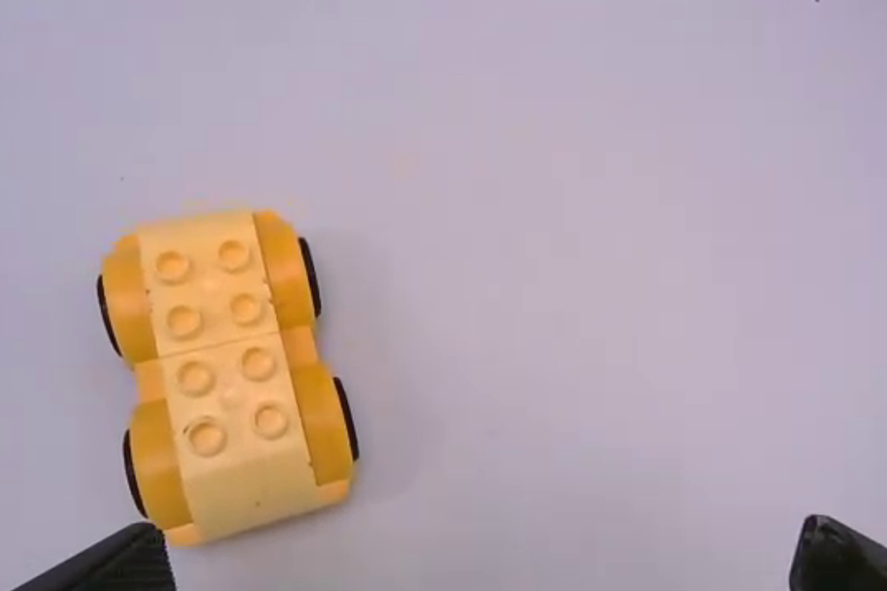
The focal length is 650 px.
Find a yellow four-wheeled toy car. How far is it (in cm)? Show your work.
Pixel: (229, 379)
Edges: (188, 217), (257, 527)
Span in the image = sqrt((257 - 188)^2 + (527 - 217)^2) = 318 px
Real span: about 8.9 cm
Distance = focal length * real span / span in the image = 650 * 8.9 / 318 = 18.2 cm
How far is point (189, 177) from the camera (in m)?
0.229
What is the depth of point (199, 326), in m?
0.171
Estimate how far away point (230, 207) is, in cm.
22.9
